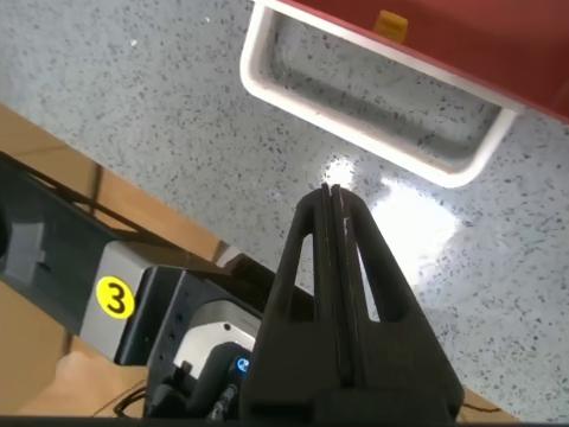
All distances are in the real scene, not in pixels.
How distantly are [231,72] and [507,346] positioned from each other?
0.865ft

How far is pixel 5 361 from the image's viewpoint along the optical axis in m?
1.477

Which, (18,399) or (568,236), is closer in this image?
(568,236)

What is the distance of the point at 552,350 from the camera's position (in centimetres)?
23.8

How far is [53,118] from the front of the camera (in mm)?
346

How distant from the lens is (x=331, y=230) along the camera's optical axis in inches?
3.97

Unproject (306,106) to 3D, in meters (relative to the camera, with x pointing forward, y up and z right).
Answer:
(0.221, 0.061, 0.013)

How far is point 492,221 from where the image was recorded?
0.230m

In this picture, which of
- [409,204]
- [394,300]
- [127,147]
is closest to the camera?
[394,300]

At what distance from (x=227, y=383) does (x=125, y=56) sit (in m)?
0.333

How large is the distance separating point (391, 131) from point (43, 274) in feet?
1.382

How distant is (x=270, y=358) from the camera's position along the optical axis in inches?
2.66

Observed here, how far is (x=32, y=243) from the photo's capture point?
1.439 ft

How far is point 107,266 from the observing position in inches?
16.02

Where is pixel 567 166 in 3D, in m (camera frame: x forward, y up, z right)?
(0.206, 0.026, 0.157)

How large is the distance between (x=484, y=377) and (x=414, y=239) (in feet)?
0.368

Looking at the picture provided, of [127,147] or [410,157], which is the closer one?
[410,157]
